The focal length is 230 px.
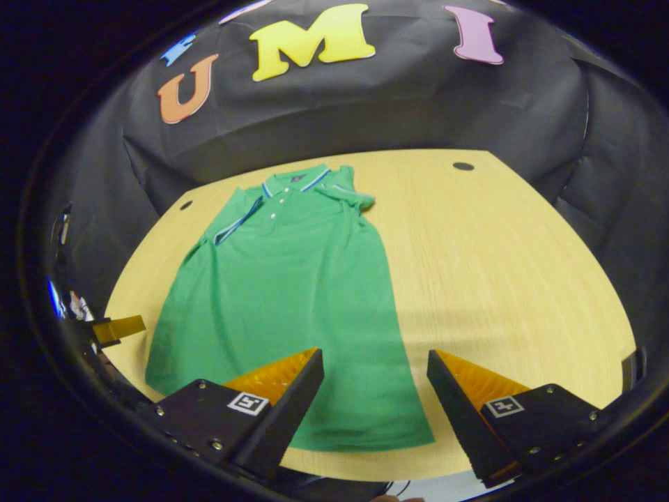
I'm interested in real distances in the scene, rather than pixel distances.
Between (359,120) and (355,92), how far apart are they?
0.099 m

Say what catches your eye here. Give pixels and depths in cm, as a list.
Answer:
- shirt (286, 300): 27.5 cm

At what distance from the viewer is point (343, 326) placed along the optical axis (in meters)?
0.233

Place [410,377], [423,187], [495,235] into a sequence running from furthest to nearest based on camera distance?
[423,187]
[495,235]
[410,377]

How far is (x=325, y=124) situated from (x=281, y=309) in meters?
0.565

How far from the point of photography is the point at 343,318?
0.240 m

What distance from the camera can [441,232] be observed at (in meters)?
0.303

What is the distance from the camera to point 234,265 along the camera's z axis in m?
0.348

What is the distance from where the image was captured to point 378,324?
0.225 metres

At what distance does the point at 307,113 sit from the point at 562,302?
73.3 cm

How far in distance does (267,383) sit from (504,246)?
33.0cm

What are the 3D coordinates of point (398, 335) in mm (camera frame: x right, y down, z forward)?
(64, 99, 211)

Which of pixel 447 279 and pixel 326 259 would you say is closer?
pixel 447 279

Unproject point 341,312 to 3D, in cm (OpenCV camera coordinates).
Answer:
(0.6, 7.9, 24.6)

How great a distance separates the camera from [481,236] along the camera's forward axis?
27.8 centimetres

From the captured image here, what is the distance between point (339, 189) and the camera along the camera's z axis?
1.387 feet

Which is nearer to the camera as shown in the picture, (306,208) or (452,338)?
(452,338)

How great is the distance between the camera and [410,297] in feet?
0.789
